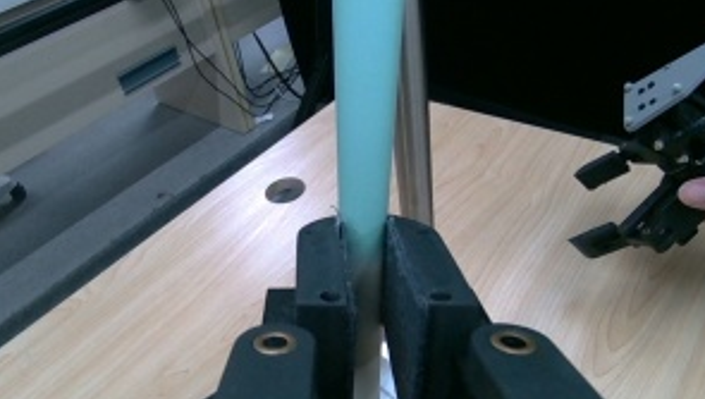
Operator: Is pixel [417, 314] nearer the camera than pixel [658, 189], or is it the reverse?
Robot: pixel [417, 314]
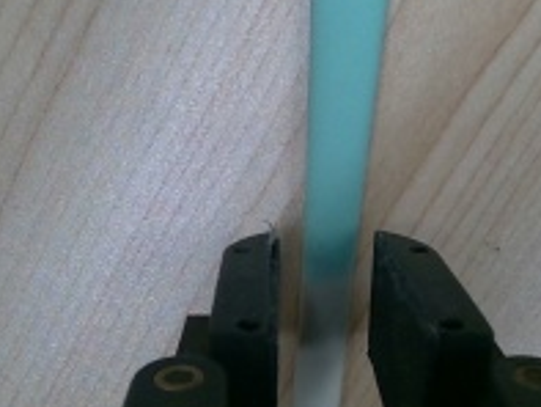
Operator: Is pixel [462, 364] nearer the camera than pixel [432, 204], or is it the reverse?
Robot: pixel [462, 364]
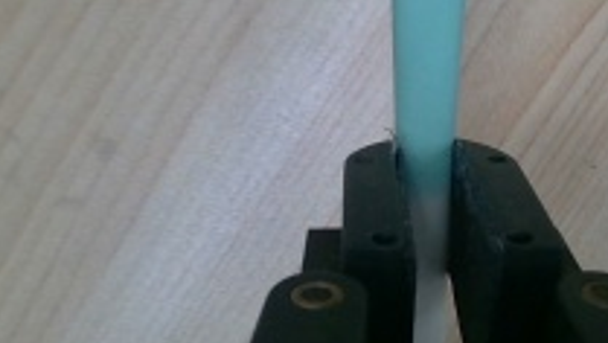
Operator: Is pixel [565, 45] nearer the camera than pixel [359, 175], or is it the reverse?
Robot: pixel [359, 175]
